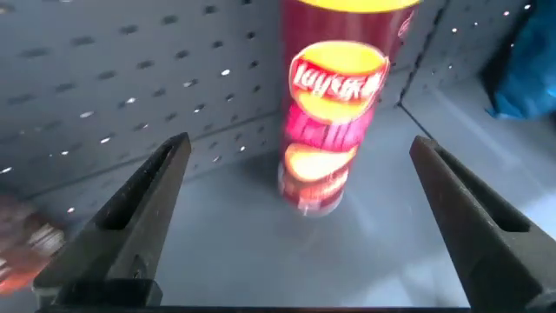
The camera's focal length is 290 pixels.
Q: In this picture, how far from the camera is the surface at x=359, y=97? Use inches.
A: Roughly 5.7 in.
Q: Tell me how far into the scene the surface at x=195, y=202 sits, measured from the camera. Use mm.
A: Somewhere near 285 mm.
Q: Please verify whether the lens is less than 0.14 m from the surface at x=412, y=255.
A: Nope
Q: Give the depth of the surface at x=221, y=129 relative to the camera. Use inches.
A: 10.1 in or so.
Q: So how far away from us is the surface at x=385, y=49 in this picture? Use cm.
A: Roughly 13.0 cm from the viewpoint.
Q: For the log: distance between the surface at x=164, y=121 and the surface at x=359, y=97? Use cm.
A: approx 15.0 cm
